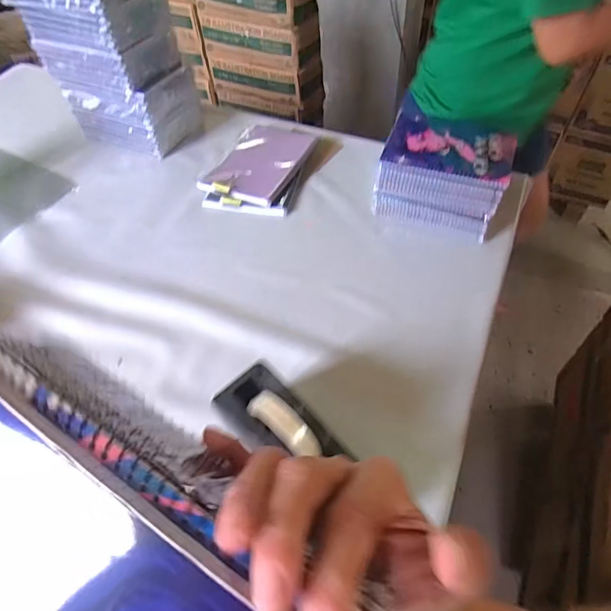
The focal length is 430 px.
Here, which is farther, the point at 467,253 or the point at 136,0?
the point at 136,0

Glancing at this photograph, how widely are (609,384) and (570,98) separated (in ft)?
3.723

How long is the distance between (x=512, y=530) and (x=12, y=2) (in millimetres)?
1531

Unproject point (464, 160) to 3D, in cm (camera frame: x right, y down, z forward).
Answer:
(24.3, -21.7, 66.4)

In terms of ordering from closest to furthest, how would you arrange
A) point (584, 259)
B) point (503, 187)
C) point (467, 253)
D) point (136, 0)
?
1. point (503, 187)
2. point (467, 253)
3. point (136, 0)
4. point (584, 259)

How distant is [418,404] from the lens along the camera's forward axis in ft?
1.792

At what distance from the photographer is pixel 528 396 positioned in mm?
1374

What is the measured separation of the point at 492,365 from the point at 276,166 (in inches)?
40.31

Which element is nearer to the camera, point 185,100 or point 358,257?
point 358,257

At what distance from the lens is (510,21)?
73.0cm

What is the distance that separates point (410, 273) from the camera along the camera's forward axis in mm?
687

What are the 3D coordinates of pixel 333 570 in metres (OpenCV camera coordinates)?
(0.009, 0.084, 0.130)

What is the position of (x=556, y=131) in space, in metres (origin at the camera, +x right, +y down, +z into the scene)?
(0.944, -0.649, 1.627)

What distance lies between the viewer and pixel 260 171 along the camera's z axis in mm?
827

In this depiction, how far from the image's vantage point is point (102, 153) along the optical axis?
3.035 ft

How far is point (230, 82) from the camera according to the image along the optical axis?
5.789ft

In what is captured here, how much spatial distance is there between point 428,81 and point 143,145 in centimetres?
57.5

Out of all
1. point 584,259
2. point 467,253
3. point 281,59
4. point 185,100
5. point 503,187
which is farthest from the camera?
point 584,259

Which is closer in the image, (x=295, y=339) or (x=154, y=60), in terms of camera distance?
(x=295, y=339)

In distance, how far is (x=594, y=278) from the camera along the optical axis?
1.814 meters

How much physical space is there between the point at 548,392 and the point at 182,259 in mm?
1231

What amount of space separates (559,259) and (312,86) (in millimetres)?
1133

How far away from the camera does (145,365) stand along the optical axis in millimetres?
619
